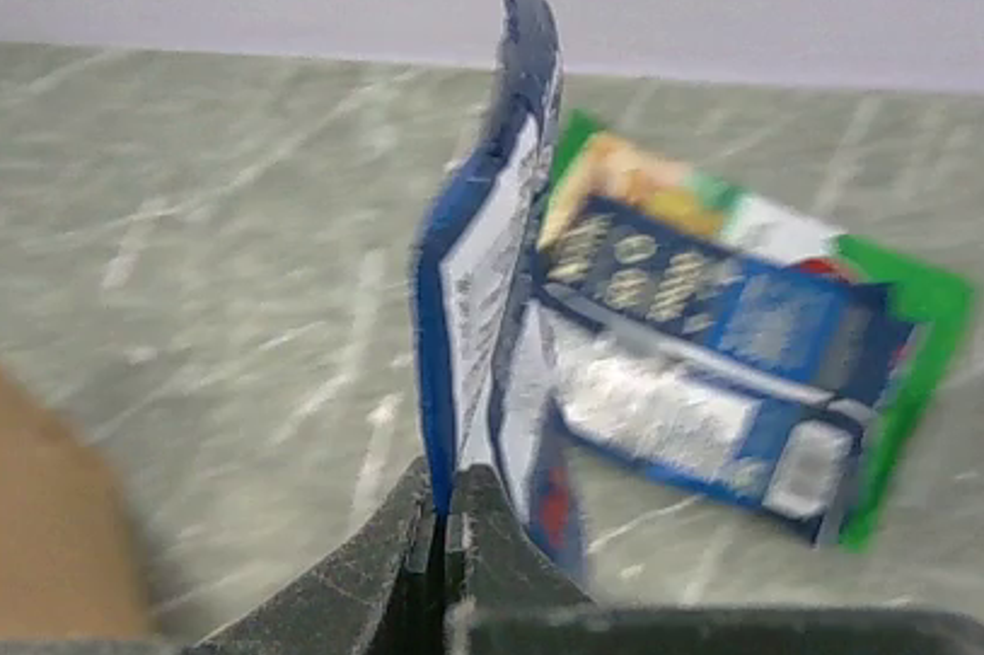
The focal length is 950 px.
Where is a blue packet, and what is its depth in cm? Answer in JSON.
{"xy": [721, 371], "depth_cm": 53.5}
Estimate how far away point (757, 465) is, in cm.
51.0
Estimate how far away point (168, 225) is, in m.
0.69
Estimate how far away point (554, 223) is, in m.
0.59
